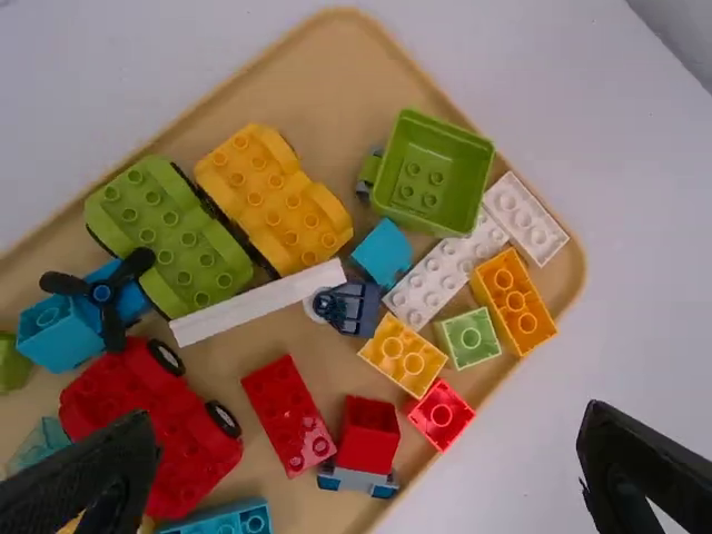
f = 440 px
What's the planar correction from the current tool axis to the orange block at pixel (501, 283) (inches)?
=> 3.5 inches right; 2.4 inches down.
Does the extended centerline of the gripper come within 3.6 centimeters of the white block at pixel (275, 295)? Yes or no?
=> No.
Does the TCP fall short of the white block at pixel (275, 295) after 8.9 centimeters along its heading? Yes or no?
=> Yes.
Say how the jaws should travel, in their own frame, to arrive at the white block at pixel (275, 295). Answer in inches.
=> 2.0 inches left; 1.7 inches down; 5.4 inches forward.
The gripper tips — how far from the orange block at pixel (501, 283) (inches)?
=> 8.5 inches.
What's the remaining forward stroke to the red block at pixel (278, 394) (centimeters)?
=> 12.4 centimeters.
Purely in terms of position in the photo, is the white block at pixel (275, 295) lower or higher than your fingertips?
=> Higher.
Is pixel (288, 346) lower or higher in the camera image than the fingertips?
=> Higher.
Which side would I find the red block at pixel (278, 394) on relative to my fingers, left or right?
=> Left.
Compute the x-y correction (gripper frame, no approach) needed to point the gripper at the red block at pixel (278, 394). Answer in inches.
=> 2.0 inches left; 4.0 inches down.
